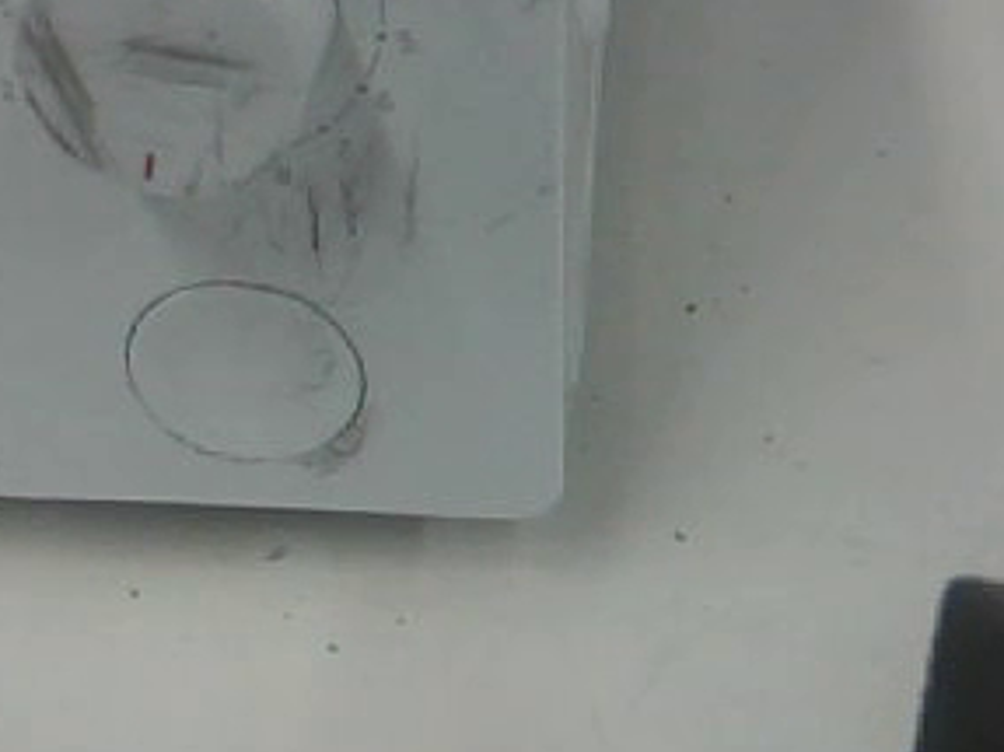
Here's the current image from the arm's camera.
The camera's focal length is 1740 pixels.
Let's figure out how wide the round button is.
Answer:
3.5cm wide.
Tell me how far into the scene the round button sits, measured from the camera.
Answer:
25.8cm, roughly.
